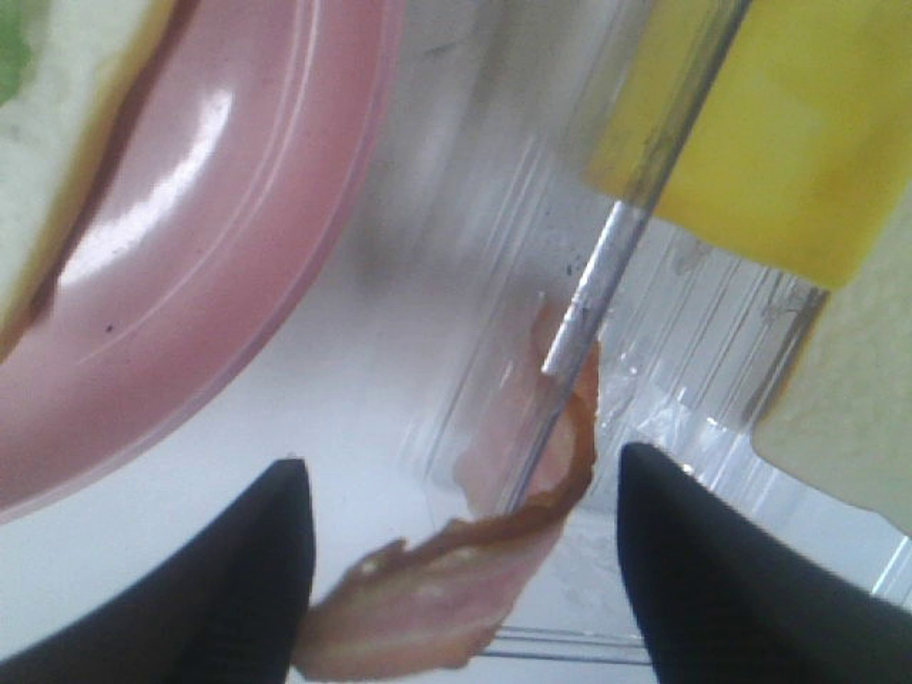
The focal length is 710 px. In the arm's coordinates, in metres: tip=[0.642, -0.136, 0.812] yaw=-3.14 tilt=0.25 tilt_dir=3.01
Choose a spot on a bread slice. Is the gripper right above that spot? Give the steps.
Bread slice: at (90, 46)
Spot straight below the gripper: (386, 339)
Offset right in the image ≈ -0.053 m
Offset up in the image ≈ 0.069 m
Image right, in the arm's axes = (cos(yaw), sin(yaw)) = (cos(-3.14), sin(-3.14)) = (-1.000, -0.002)
Image up, in the arm's axes = (-sin(yaw), cos(yaw)) = (0.002, -1.000)
Move = offset right * image right + offset up * image up = -0.053 * (-1.000, -0.002) + 0.069 * (0.002, -1.000) = (0.053, -0.069) m
Goal = tip + move = (0.642, -0.136) + (0.053, -0.069) = (0.695, -0.205) m
Distance to move = sqrt(0.053^2 + (-0.069)^2) = 0.087 m
Lined up (within 0.02 m)? 0.087 >= 0.02, so no
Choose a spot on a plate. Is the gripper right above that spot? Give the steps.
Plate: at (214, 217)
Spot straight below the gripper: (386, 339)
Offset right in the image ≈ -0.037 m
Offset up in the image ≈ 0.036 m
Image right, in the arm's axes = (cos(yaw), sin(yaw)) = (cos(-3.14), sin(-3.14)) = (-1.000, -0.002)
Image up, in the arm's axes = (-sin(yaw), cos(yaw)) = (0.002, -1.000)
Move = offset right * image right + offset up * image up = -0.037 * (-1.000, -0.002) + 0.036 * (0.002, -1.000) = (0.037, -0.036) m
Goal = tip + move = (0.642, -0.136) + (0.037, -0.036) = (0.679, -0.172) m
Distance to move = sqrt(0.037^2 + (-0.036)^2) = 0.052 m
Lined up (within 0.02 m)? 0.052 >= 0.02, so no
